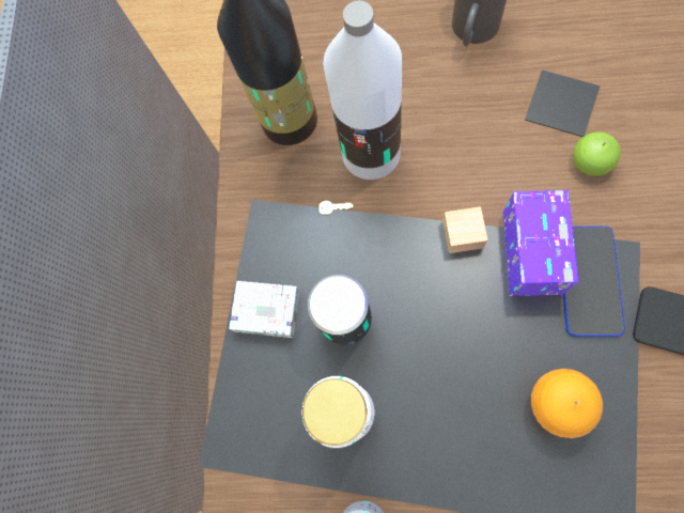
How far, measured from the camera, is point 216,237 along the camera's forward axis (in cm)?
85.2

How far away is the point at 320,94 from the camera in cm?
90.0

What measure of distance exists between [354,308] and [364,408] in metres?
0.12

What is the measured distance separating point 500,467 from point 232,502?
349 millimetres

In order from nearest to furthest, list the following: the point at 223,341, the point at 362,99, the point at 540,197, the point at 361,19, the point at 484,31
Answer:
the point at 361,19, the point at 362,99, the point at 540,197, the point at 223,341, the point at 484,31

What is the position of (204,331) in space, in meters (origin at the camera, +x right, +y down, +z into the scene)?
(-0.358, 0.196, 1.499)

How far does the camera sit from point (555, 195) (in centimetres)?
74.0

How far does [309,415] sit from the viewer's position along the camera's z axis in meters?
0.63

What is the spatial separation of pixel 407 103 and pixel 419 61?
2.95 inches

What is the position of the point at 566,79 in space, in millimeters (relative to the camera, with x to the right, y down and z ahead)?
(338, -266, 865)

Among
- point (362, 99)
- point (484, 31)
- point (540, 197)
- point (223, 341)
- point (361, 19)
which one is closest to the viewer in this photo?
point (361, 19)

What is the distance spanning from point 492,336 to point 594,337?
13.3cm

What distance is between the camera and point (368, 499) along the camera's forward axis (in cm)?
73.7

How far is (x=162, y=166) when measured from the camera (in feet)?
4.14

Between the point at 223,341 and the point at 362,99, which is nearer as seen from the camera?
the point at 362,99

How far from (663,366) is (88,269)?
33.80 inches

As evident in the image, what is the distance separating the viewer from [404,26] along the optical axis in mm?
920

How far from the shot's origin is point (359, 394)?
24.93 inches

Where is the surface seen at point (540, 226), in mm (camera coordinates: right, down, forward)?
(252, -39, 731)

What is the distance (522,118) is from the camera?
2.817 feet

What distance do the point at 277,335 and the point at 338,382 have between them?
173 mm

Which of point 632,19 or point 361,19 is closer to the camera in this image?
point 361,19
